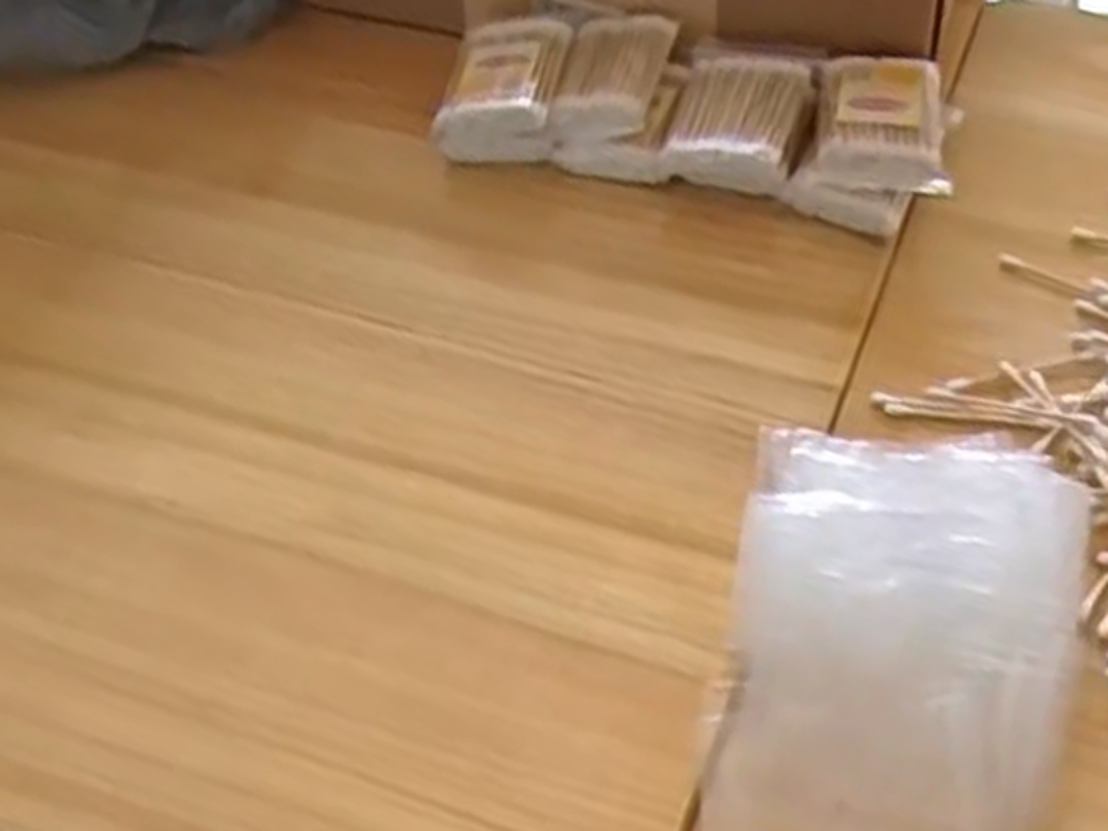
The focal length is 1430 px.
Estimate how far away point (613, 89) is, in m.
0.70
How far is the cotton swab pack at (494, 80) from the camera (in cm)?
71.8
